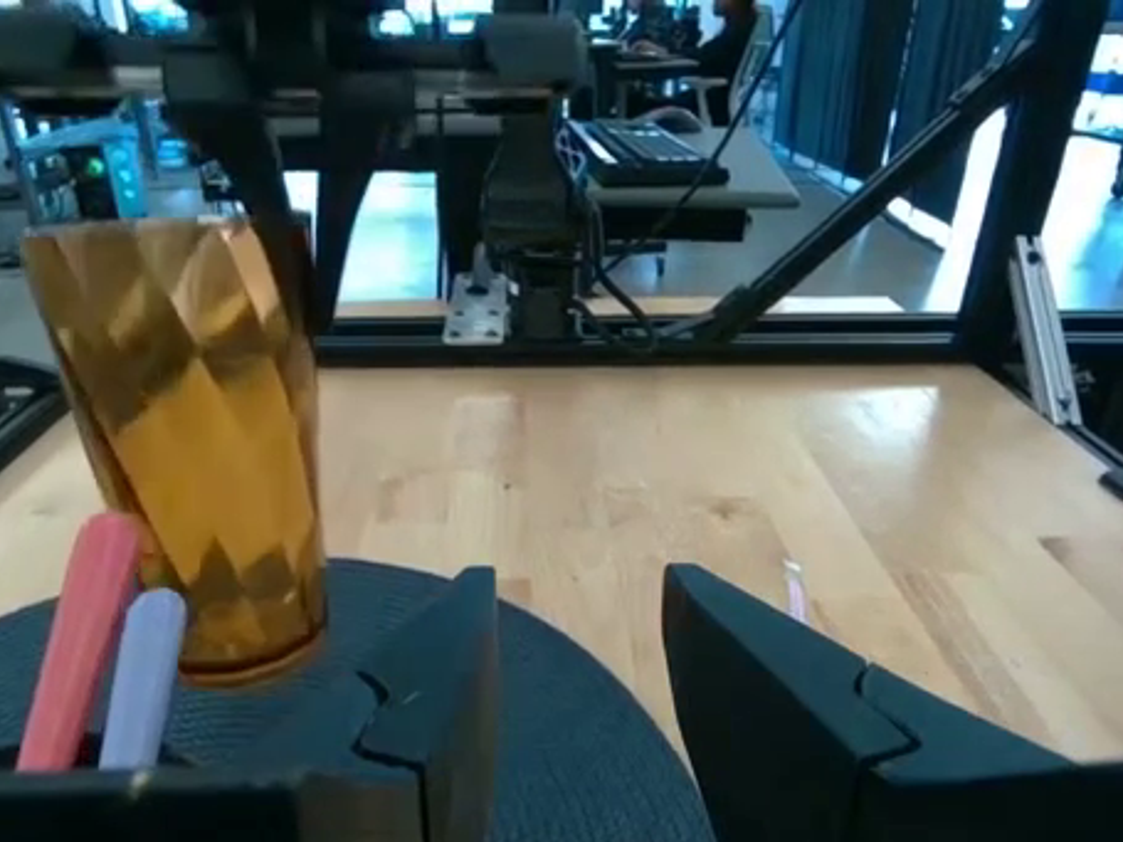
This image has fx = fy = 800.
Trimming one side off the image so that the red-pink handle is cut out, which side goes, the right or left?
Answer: left
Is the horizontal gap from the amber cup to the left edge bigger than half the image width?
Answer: no
